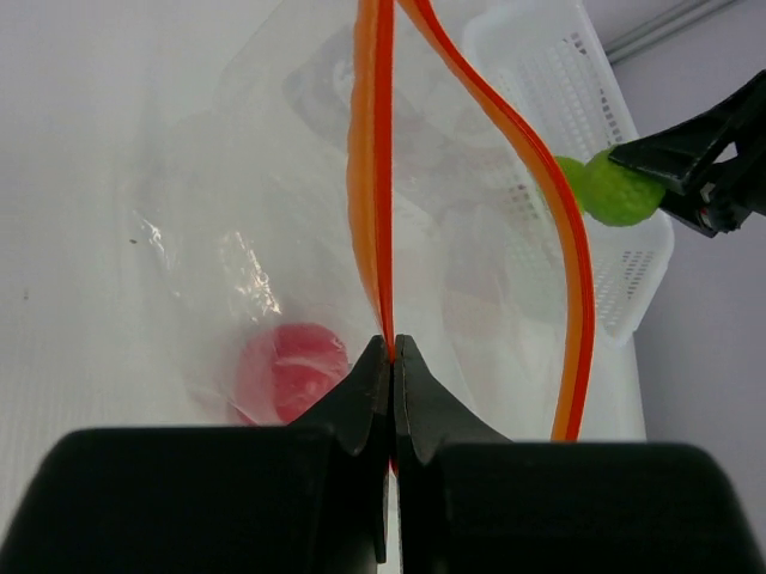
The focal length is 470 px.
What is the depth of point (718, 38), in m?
0.69
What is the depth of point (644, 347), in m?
0.75
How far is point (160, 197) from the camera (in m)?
0.32
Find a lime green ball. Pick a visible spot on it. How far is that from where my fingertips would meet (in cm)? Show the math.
Where the fingertips would meet: pixel (392, 348), depth ≈ 14.9 cm
Lime green ball: pixel (620, 197), depth ≈ 42.5 cm
Forward = object depth - fingertip depth = 42.5 - 14.9 = 27.6 cm
Right of the fingertips ≈ 21.1 cm
Down from the fingertips ≈ -10.2 cm
Total distance = sqrt(forward^2 + right^2 + down^2) = sqrt(27.6^2 + 21.1^2 + (-10.2)^2) = 36.2 cm
